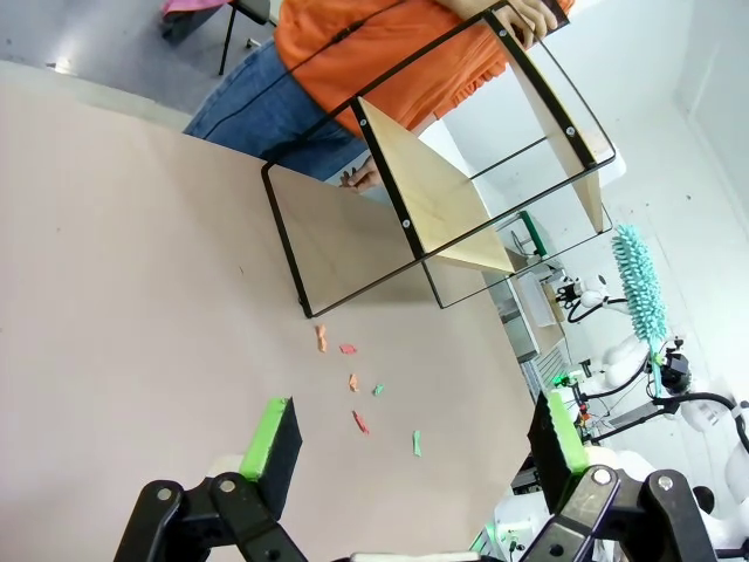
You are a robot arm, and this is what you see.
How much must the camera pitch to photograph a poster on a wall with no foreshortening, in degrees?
approx. 28 degrees
